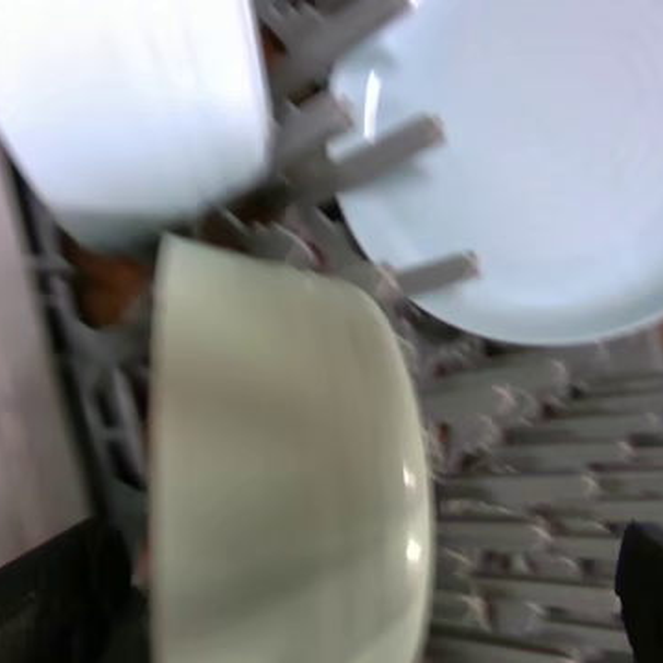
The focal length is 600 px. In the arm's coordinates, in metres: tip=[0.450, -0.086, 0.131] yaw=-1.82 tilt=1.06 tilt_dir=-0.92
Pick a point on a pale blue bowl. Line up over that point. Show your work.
Pale blue bowl: pixel (595, 157)
Going straight down, the gripper lands at: (321, 547)
Error right in the picture ≈ 0.145 m
Error up in the picture ≈ 0.151 m
Picture right, in the arm's axes = (cos(yaw), sin(yaw)) = (cos(-1.82), sin(-1.82)) = (-0.247, -0.969)
Picture up, in the arm's axes = (-sin(yaw), cos(yaw)) = (0.969, -0.247)
Move = error right * picture right + error up * picture up = 0.145 * (-0.247, -0.969) + 0.151 * (0.969, -0.247) = (0.111, -0.178) m
Goal = tip + move = (0.450, -0.086) + (0.111, -0.178) = (0.561, -0.264) m
Length of the move = sqrt(0.111^2 + (-0.178)^2) = 0.210 m
Lined up before the move (within 0.02 m)? 0.210 >= 0.02, so no
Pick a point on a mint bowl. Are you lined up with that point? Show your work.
Mint bowl: pixel (280, 461)
Going straight down, the gripper lands at: (321, 547)
Error right in the picture ≈ -0.008 m
Error up in the picture ≈ 0.015 m
Picture right, in the arm's axes = (cos(yaw), sin(yaw)) = (cos(-1.82), sin(-1.82)) = (-0.247, -0.969)
Picture up, in the arm's axes = (-sin(yaw), cos(yaw)) = (0.969, -0.247)
Move = error right * picture right + error up * picture up = -0.008 * (-0.247, -0.969) + 0.015 * (0.969, -0.247) = (0.017, 0.004) m
Goal = tip + move = (0.450, -0.086) + (0.017, 0.004) = (0.467, -0.082) m
Length of the move = sqrt(0.017^2 + 0.004^2) = 0.017 m
Lined up (within 0.02 m)? 0.017 < 0.02, so yes
